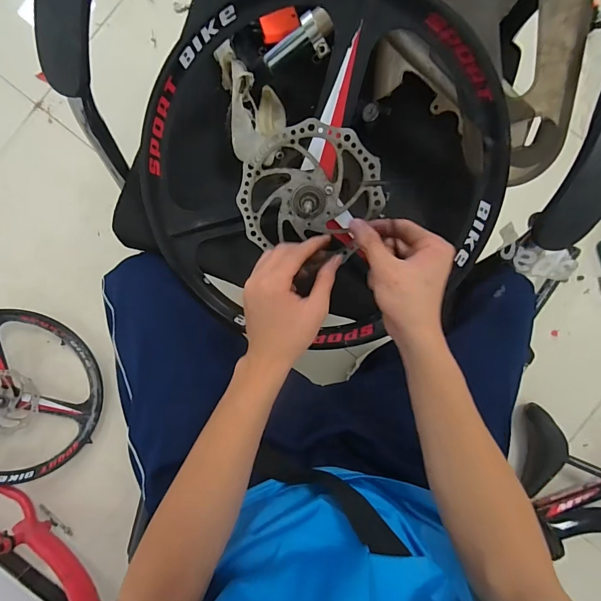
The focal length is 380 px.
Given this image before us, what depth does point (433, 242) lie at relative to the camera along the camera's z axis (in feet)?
1.206

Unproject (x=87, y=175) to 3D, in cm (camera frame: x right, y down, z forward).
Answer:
(-50.5, -28.9, 86.9)

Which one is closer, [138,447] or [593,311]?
[138,447]

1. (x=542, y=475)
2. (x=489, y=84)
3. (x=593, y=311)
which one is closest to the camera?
(x=489, y=84)

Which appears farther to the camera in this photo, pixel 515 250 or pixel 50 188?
pixel 50 188

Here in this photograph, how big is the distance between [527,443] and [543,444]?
0.033 metres

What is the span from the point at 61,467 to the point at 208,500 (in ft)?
2.651

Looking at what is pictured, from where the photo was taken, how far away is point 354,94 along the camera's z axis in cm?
42.0

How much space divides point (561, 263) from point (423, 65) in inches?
10.05

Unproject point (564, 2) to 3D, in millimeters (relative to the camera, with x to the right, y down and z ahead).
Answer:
(248, -281, 400)

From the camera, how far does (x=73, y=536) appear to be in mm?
885

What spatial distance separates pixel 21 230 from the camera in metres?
0.868

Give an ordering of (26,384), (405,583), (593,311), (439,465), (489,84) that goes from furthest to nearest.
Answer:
(593,311) > (26,384) > (489,84) > (439,465) > (405,583)

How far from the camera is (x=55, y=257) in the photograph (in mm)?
901

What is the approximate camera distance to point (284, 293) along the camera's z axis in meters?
0.346

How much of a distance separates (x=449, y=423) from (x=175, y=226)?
38.8 cm

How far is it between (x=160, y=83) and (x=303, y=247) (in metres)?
0.245

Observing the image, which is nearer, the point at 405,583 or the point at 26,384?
the point at 405,583

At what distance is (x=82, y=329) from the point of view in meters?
0.944

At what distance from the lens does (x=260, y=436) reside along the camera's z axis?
365 millimetres

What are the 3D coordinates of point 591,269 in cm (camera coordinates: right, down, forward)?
(73.3, -7.3, 104.0)

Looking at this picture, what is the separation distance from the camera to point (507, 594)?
1.013ft

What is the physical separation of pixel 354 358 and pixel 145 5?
104.8cm
